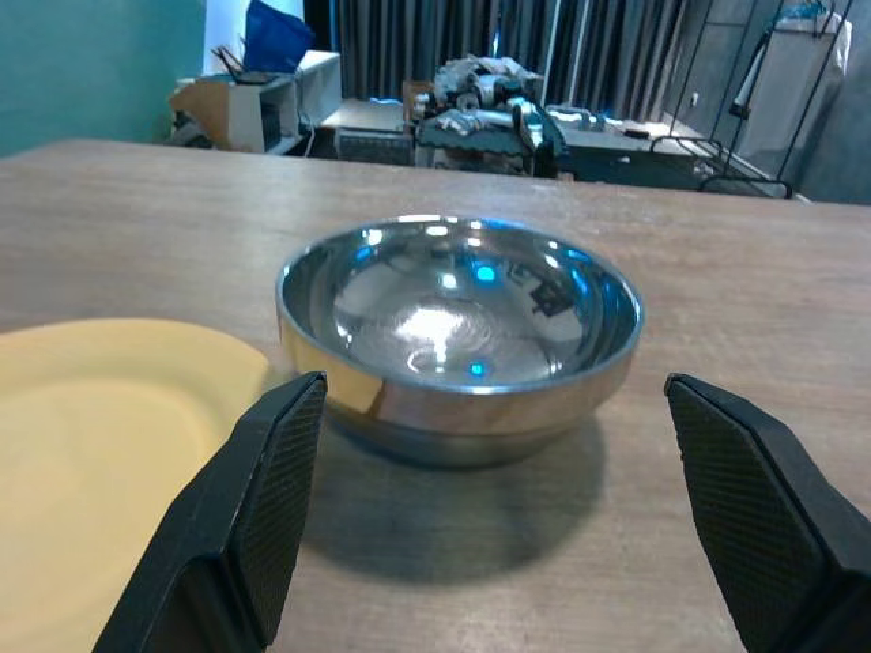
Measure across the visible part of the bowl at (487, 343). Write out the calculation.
Physical size ≈ 13.6 cm
Opposite edges: (281, 328), (630, 355)
Apparent size = √((630 − 281)² + (355 − 328)²) = 350 px
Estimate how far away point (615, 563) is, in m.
0.212
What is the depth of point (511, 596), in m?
0.196
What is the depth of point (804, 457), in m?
0.077
